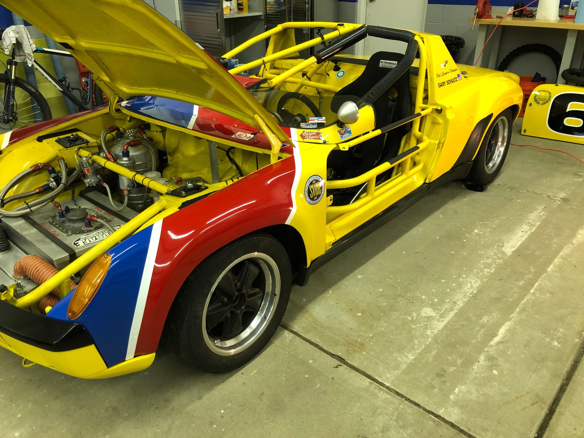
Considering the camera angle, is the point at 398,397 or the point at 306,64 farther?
the point at 306,64

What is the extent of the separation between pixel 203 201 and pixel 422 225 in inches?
81.1

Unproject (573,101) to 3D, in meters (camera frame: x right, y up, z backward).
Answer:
(3.01, 1.26, -4.67)

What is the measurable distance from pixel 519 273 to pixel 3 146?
3.20m

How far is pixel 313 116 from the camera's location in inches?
89.6

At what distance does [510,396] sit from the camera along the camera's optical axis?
1.92 meters

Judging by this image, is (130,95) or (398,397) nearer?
(398,397)

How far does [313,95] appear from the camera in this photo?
2541mm

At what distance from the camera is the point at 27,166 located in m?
2.37

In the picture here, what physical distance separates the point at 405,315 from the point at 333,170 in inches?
37.1

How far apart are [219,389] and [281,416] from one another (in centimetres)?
31

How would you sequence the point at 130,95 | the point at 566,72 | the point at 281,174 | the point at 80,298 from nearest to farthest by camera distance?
the point at 80,298
the point at 281,174
the point at 130,95
the point at 566,72

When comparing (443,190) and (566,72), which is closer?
(443,190)

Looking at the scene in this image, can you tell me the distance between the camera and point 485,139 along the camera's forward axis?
3.39m

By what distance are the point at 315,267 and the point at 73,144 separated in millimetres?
1565

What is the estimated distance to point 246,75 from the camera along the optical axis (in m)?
2.96

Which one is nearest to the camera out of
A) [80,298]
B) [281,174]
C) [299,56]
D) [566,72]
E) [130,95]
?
[80,298]

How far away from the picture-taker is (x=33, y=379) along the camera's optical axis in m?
2.02

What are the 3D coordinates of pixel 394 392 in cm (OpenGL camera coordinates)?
(45, -77, -194)

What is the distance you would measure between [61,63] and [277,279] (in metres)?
4.58

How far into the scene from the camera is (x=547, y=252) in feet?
9.58

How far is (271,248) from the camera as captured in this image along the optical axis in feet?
6.33

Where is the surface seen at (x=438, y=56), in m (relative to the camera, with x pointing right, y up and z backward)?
(0.94, 1.05, -2.81)
